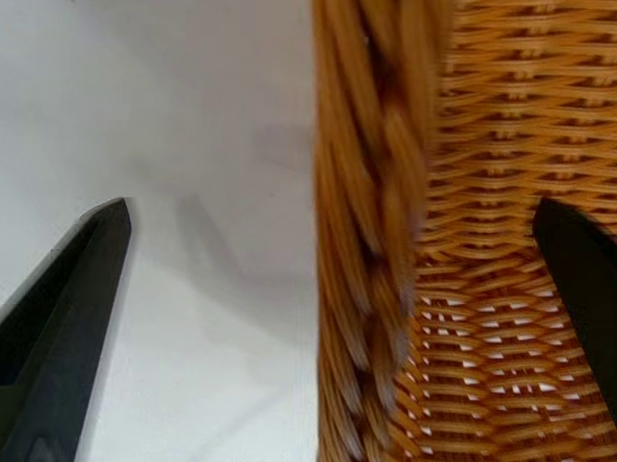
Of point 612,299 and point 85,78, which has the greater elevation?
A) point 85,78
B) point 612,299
B
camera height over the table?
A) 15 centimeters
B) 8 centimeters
A
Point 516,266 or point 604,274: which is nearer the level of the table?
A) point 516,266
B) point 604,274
A
